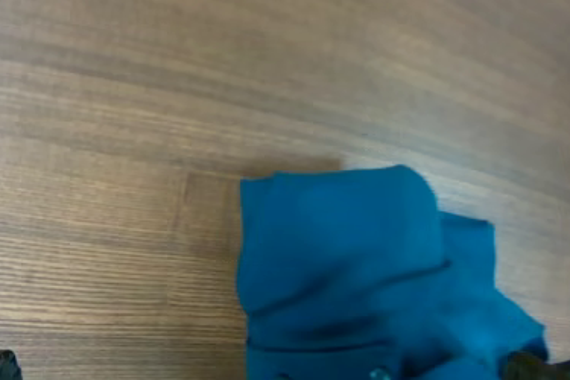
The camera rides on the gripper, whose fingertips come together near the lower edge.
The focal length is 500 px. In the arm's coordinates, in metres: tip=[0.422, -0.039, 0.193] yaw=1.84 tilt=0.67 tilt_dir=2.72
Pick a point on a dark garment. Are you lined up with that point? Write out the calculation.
Dark garment: pixel (388, 329)
Going straight down, the gripper lands at: (100, 274)
Gap right in the image ≈ 0.146 m
Gap up in the image ≈ -0.030 m
Image right, in the arm's axes = (cos(yaw), sin(yaw)) = (cos(1.84), sin(1.84)) = (-0.266, 0.964)
Image up, in the arm's axes = (-sin(yaw), cos(yaw)) = (-0.964, -0.266)
Move = gap right × image right + gap up × image up = 0.146 × (-0.266, 0.964) + (-0.030) × (-0.964, -0.266) = (-0.010, 0.149) m
Goal = tip + move = (0.422, -0.039) + (-0.010, 0.149) = (0.412, 0.110) m
Length of the move = √((-0.010)² + 0.149²) = 0.149 m
Lined up (within 0.02 m)? 0.149 ≥ 0.02, so no
